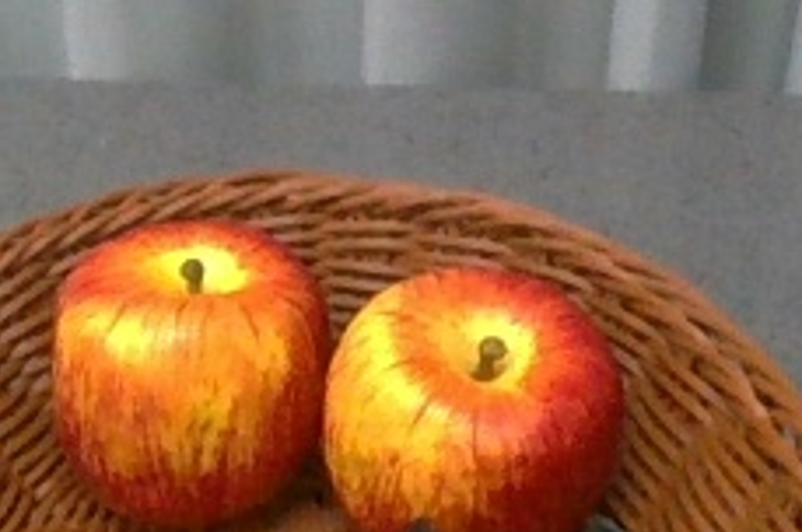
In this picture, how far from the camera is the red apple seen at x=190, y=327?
0.329 meters
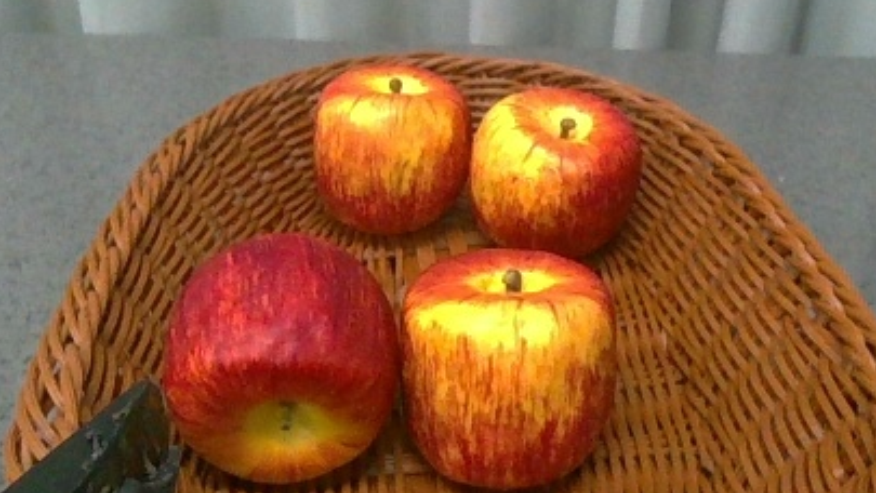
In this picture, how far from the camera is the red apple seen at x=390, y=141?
0.356 meters
